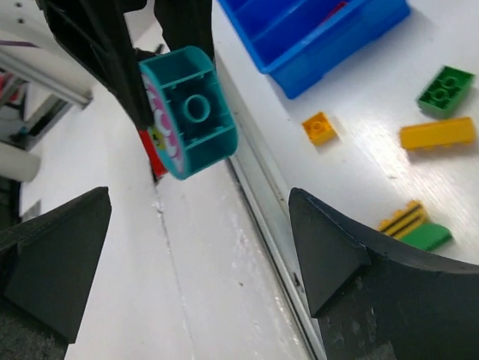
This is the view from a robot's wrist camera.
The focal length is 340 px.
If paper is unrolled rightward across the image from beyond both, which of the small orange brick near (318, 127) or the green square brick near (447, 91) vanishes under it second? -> The green square brick
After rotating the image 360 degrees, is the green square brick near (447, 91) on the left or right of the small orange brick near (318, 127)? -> Right
